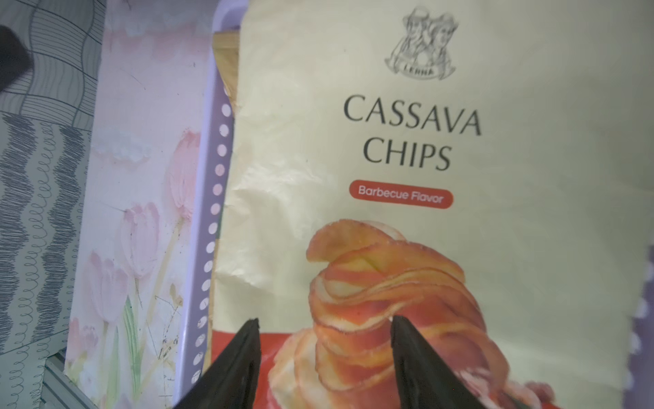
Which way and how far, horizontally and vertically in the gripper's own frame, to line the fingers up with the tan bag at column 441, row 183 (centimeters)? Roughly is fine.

6 to the right, 4 up

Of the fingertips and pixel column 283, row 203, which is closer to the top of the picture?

pixel column 283, row 203

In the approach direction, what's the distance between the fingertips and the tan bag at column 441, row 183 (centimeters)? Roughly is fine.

5

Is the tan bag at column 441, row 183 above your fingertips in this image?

yes

